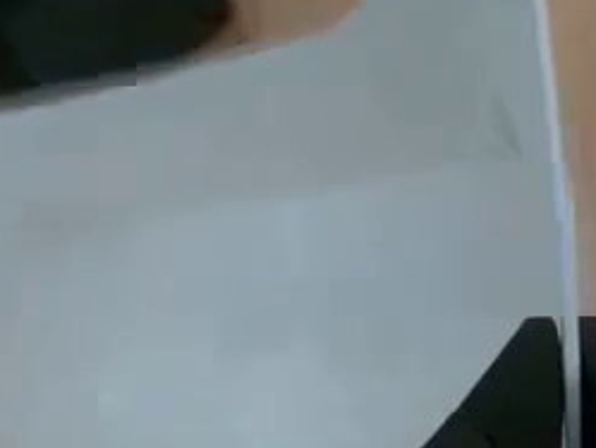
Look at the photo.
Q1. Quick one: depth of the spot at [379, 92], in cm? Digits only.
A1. 14

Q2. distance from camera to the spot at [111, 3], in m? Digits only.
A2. 0.38

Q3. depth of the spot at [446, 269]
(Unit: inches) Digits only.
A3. 6

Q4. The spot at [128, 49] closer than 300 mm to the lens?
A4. no

